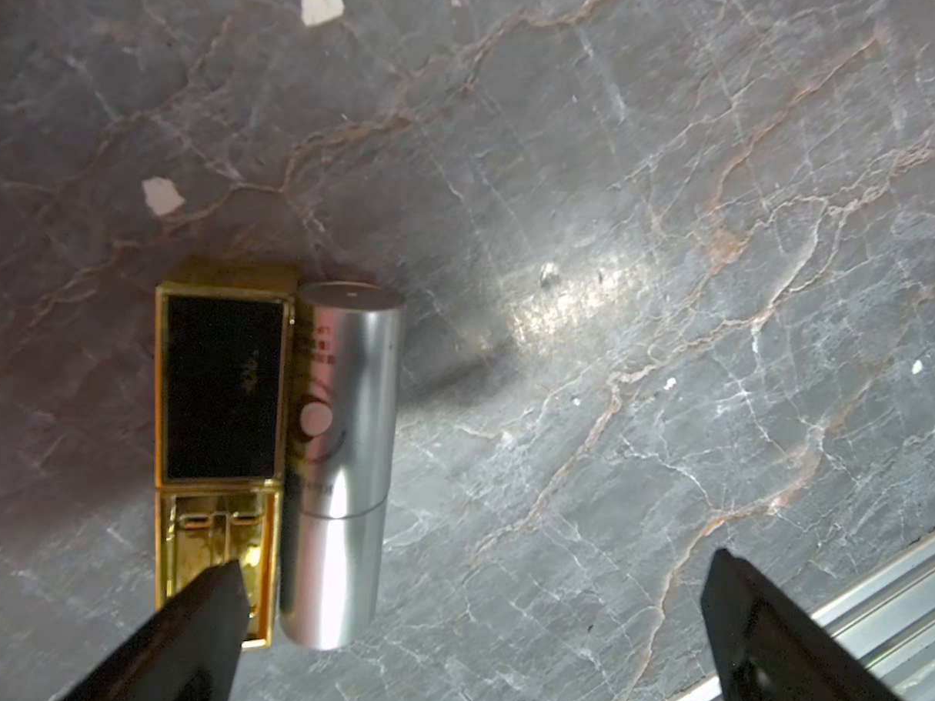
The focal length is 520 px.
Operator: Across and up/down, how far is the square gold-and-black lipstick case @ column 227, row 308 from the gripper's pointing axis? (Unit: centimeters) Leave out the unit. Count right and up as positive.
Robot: (-4.5, 4.4)
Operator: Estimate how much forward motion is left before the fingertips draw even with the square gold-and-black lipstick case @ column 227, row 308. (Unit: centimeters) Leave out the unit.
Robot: 2.0
